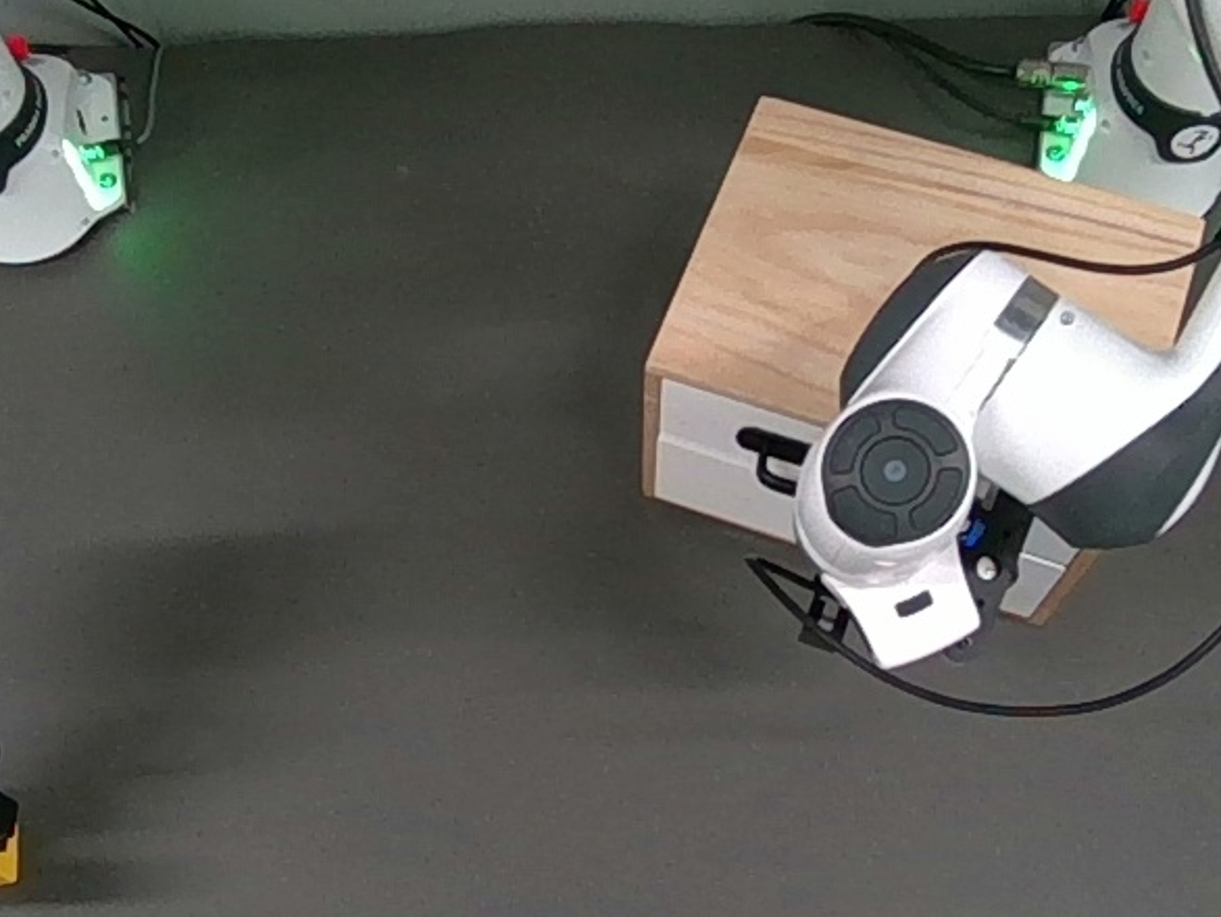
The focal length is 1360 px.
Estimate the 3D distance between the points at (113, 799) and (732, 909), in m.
0.495
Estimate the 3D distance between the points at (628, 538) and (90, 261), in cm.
57.4
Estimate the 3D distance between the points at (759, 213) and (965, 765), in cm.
45.1
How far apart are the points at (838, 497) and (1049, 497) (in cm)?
11.8
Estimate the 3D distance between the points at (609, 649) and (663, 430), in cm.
18.7
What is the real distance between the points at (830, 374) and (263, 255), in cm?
58.2
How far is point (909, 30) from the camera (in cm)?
131.2
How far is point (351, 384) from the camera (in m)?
1.212
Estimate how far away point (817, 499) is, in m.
0.650
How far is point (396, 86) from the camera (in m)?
1.310
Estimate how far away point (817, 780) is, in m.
1.069
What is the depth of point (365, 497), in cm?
117.0
